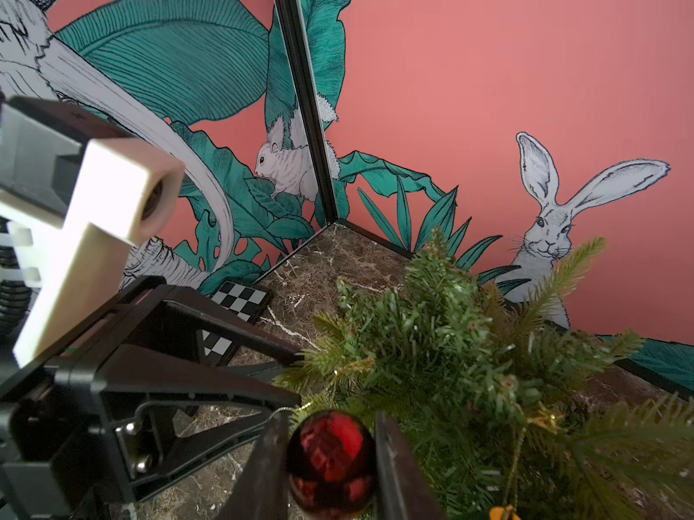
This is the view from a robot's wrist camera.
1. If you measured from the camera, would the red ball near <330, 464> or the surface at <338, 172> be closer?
The red ball near <330, 464>
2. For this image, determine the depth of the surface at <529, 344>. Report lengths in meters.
0.173 meters
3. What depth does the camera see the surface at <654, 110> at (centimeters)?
34.7 centimeters
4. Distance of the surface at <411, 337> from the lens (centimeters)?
16.3 centimeters
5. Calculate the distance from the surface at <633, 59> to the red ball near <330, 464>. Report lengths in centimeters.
47.4 centimeters
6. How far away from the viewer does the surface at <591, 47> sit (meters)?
0.355 meters
